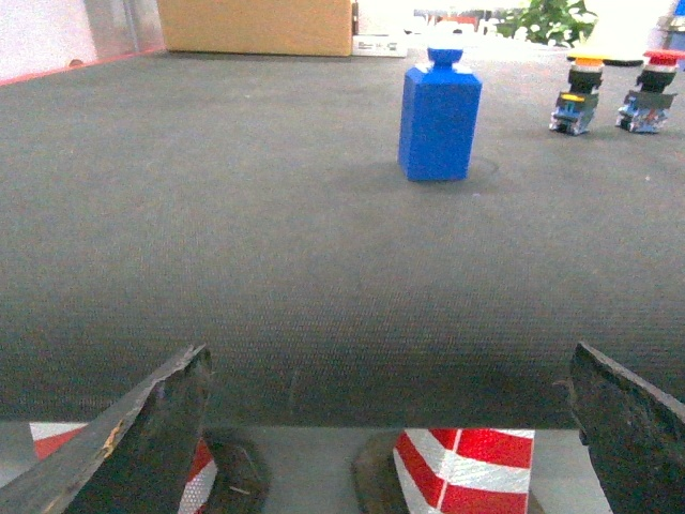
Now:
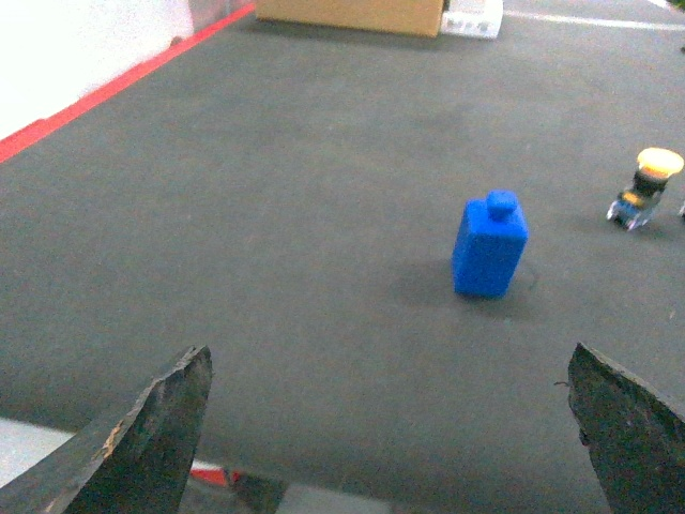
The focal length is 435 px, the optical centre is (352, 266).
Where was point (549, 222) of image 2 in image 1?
[494, 134]
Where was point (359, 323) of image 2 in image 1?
[297, 208]
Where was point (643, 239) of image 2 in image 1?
[590, 139]
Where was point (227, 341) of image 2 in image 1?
[116, 234]
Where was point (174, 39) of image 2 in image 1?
[73, 61]
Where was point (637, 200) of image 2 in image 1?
[577, 98]
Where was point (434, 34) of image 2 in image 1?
[346, 54]
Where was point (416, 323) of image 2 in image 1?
[369, 203]
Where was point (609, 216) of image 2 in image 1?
[552, 127]
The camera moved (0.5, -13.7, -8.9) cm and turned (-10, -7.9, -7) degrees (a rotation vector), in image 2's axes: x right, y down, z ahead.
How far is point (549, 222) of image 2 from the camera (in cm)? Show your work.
Same point in image 1: (494, 134)
Lens distortion: small
Corrected for the turn = (494, 134) rotated by (10, 7.9, 7) degrees = (600, 59)
Disparity in y = 59 - 222 = -163 px
Pixels from centre = 59 - 266 = -207 px
Depth = (focal length × move down - pixels from centre × move ahead) / disparity = (435 × (-13.7) - (-207) × (-8.9)) / (-163) = (-5959.5 - 1842.3) / (-163) = -7801.8 / (-163) = 47.9 cm
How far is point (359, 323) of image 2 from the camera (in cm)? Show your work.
Same point in image 1: (297, 208)
Lens distortion: small
Corrected for the turn = (297, 208) rotated by (10, 7.9, 7) degrees = (369, 126)
Disparity in y = 126 - 323 = -197 px
Pixels from centre = 126 - 266 = -140 px
Depth = (focal length × move down - pixels from centre × move ahead) / disparity = (435 × (-13.7) - (-140) × (-8.9)) / (-197) = (-5959.5 - 1246) / (-197) = -7205.5 / (-197) = 36.6 cm
